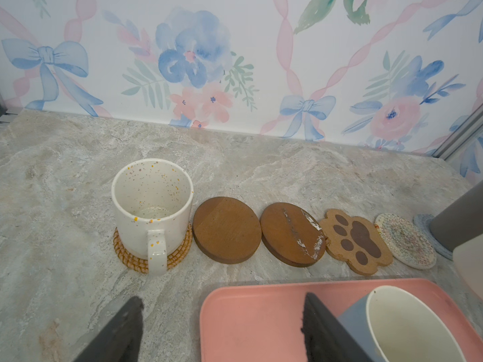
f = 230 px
Operator: Would it be wrong to say the part of the tan rattan coaster at pixel (135,263) is in the left half of the picture?
Robot: no
Operator: If the gripper swept sideways toward the speckled cream mug, which of its sides, left or right, would the gripper reach last, as seen from the camera?
Robot: left
